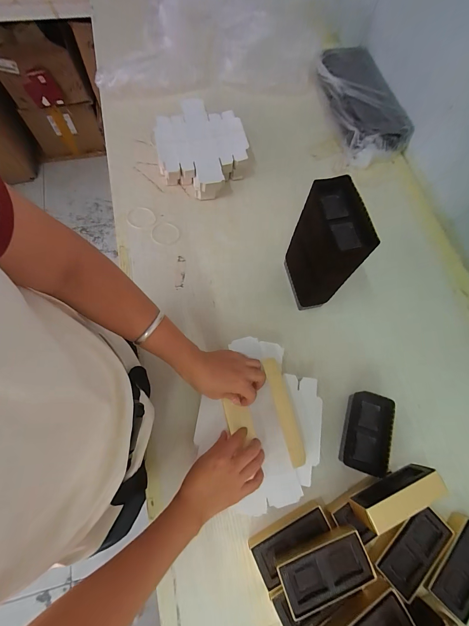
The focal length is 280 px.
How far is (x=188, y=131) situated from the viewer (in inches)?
25.22

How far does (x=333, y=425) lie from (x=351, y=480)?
8.2cm

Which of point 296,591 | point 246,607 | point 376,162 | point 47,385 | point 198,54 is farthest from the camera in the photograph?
point 198,54

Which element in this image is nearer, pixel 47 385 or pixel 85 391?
pixel 47 385

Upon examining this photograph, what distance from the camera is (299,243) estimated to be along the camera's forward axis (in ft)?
1.510

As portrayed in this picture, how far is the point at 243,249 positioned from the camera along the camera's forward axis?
585mm

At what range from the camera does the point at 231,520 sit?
422mm

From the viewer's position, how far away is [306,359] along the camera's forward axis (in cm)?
51.2

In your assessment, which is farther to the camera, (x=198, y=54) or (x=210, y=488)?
(x=198, y=54)

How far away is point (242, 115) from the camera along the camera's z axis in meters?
0.809

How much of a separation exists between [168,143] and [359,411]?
27.17 inches

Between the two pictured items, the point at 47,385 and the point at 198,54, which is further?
the point at 198,54

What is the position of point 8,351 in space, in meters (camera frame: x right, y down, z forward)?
(-0.145, 0.025, 0.181)

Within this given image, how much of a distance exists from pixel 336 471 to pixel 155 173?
0.693 m

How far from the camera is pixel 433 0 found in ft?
2.626

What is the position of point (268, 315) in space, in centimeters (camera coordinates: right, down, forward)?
(6.6, 0.4, 54.6)

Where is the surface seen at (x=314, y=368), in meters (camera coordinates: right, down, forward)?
(0.144, 0.099, 0.507)

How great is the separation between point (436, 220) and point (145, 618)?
1415 millimetres

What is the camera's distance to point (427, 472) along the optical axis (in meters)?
0.382

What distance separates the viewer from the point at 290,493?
0.409 meters

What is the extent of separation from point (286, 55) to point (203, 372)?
81.4cm

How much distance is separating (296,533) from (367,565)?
0.092 m

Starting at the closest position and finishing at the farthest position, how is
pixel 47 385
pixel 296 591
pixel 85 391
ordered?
1. pixel 47 385
2. pixel 85 391
3. pixel 296 591
